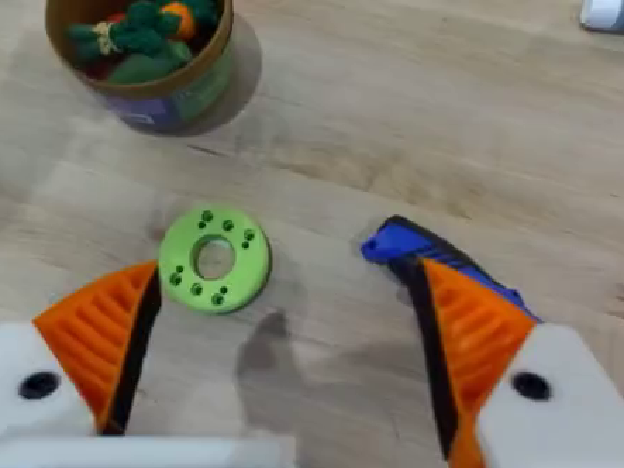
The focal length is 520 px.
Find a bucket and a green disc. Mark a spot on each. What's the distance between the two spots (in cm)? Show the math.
Bucket: at (158, 105), depth ≈ 39.6 cm
Green disc: at (207, 224), depth ≈ 42.3 cm
Offset across the image ≈ 9.7 cm
Depth offset = 42.3 − 39.6 = 2.7 cm
Distance = √(offset across the image² + depth offset²) = √(9.7² + 2.7²) = 10.1 cm
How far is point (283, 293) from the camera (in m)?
0.426
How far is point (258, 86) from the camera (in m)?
0.470
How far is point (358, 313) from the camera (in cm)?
41.8
